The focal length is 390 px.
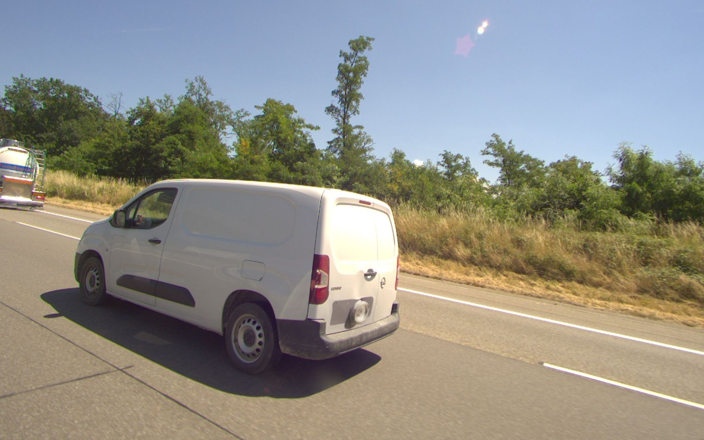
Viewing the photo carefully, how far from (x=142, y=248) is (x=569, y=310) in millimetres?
10737

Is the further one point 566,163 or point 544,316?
point 566,163

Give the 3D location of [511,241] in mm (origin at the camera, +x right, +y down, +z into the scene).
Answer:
(6444, 844, 15549)

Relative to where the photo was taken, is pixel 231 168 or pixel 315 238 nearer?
pixel 315 238

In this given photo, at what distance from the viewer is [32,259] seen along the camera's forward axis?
795cm

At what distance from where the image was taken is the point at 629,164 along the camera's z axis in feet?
72.9

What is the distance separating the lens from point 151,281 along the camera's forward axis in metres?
4.51

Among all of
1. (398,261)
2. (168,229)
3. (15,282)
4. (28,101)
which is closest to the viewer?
(398,261)

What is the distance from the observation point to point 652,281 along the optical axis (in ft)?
39.8

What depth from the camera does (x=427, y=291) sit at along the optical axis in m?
2.81

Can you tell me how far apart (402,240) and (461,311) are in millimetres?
5778

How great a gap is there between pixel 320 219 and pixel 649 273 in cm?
1343

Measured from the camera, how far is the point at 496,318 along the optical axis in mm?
8069

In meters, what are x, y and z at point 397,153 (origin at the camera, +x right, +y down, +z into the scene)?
(3.91, -5.41, 32.99)

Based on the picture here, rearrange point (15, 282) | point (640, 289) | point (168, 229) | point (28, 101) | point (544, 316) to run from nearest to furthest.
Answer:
point (168, 229)
point (15, 282)
point (544, 316)
point (640, 289)
point (28, 101)

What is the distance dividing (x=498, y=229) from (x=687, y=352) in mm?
9388

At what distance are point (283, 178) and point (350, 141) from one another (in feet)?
27.6

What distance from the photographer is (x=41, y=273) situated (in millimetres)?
6859

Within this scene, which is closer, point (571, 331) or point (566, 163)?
point (571, 331)

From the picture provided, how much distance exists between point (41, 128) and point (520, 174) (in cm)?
8266

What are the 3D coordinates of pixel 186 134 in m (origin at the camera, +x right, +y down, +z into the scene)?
(-17.90, -8.91, 42.68)

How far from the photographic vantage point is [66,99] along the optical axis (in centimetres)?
7381

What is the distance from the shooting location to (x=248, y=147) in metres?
39.7
